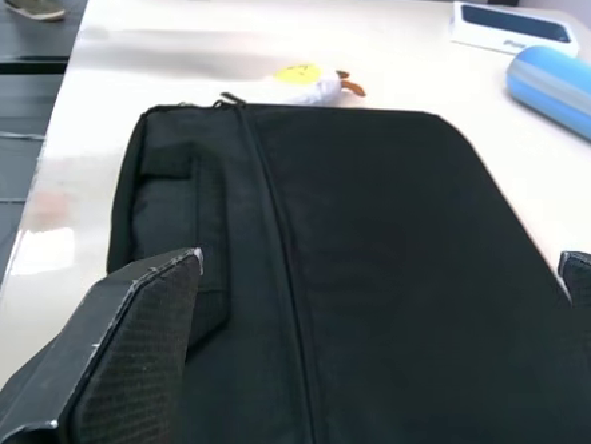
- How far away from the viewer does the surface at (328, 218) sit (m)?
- about 0.361m
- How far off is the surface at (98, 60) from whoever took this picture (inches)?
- about 21.8in
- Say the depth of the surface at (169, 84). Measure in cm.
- about 53.5cm
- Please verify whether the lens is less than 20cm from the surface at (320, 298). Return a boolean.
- false
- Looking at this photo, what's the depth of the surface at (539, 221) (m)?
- about 0.441m
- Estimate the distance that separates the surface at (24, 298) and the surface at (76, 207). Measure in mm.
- about 84mm
